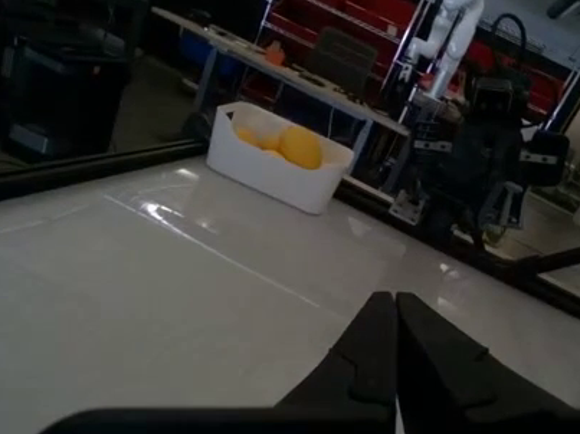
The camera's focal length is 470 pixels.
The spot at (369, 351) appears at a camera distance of 7.3 centimeters.
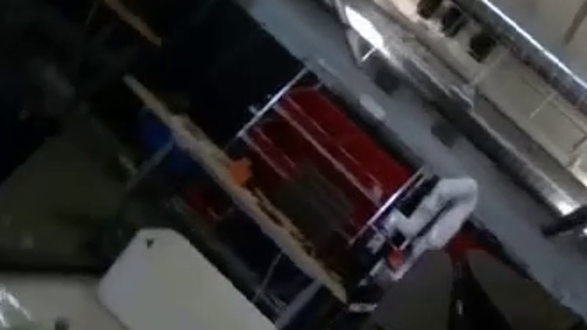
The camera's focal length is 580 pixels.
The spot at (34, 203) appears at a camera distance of 310.4 centimeters.
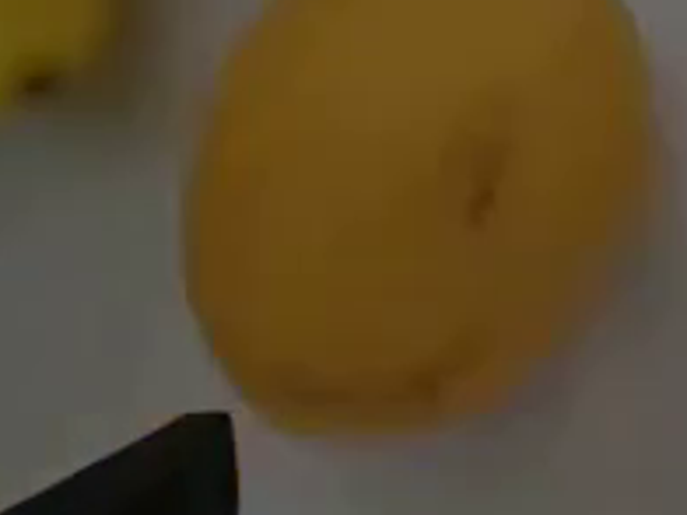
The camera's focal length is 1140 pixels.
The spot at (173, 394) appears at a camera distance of 20.0 centimeters.
